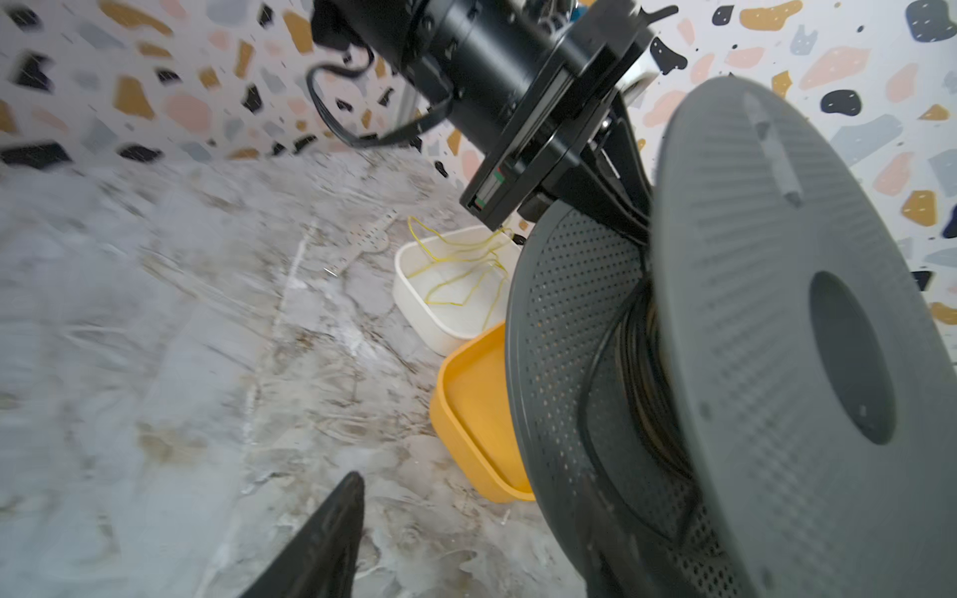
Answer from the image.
**Question:** moving the gripper 0.1 meters forward: do the fingertips end up short of the yellow tray seen at (476, 409)?
[A] No
[B] Yes
**Answer:** [B] Yes

**Question:** Which way — right or left — should the gripper move to back off from the yellow tray seen at (476, 409)?
[A] right
[B] left
**Answer:** [B] left

**Question:** What lateral direction in this image must the white tray seen at (414, 305) travel to become aligned with the gripper?
[A] left
[B] right
**Answer:** [B] right

**Question:** Looking at the picture, is the yellow tray seen at (476, 409) down or up from the white tray seen at (414, 305)? Just say which.
[A] down
[B] up
**Answer:** [A] down

